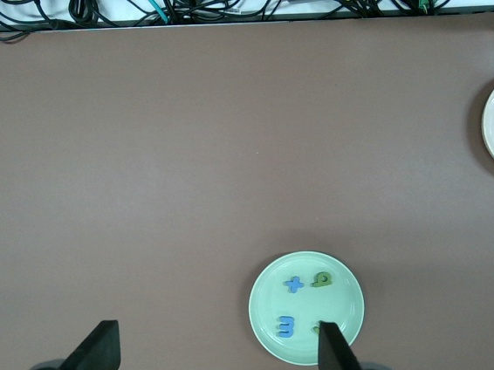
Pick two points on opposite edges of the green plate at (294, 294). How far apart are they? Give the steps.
Actual span ≈ 19.9 cm
Edge pixels: (256, 334), (354, 278)
Apparent span = √((354 - 256)² + (334 - 278)²) = 113 px
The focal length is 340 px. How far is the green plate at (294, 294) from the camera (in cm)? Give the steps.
Depth = focal length · actual span / apparent span = 340 · 19.9 / 113 = 59.9 cm
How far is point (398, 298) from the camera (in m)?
0.613
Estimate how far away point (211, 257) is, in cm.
61.8
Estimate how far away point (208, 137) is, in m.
0.619
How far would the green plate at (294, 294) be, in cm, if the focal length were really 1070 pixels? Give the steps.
Depth = focal length · actual span / apparent span = 1070 · 19.9 / 113 = 188.4 cm
